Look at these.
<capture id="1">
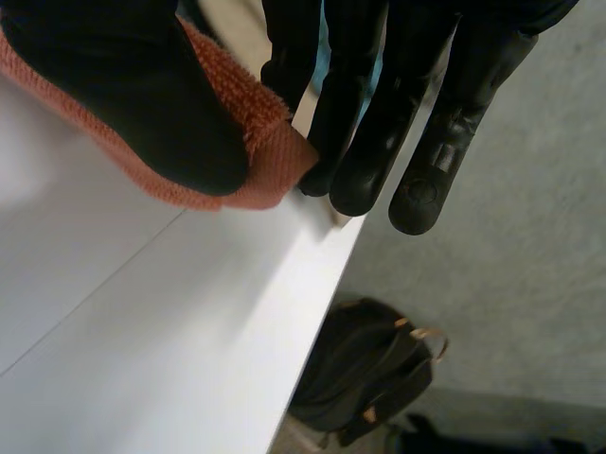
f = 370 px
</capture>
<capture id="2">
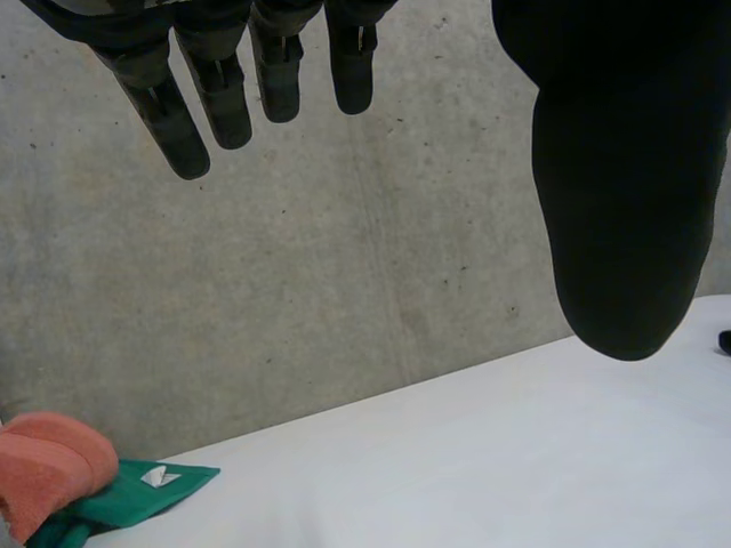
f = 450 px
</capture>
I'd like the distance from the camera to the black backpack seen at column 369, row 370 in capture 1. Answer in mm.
About 957 mm from the camera.

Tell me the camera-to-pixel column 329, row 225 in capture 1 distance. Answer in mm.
That's 325 mm.

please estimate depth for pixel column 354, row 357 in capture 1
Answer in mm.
It's about 948 mm away.

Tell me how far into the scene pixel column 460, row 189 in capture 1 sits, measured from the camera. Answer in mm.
About 750 mm.

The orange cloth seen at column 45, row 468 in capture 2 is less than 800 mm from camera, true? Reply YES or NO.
YES

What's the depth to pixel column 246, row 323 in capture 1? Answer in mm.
Its depth is about 232 mm.

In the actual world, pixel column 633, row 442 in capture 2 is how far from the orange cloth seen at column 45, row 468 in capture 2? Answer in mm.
approx 569 mm

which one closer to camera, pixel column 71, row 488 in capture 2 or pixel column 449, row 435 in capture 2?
Pixel column 71, row 488 in capture 2 is nearer the lens.

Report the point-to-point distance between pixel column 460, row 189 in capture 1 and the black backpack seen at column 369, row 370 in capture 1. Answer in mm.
It's about 513 mm.

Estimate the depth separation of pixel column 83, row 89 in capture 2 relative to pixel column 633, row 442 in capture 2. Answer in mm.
Estimated 179 mm.

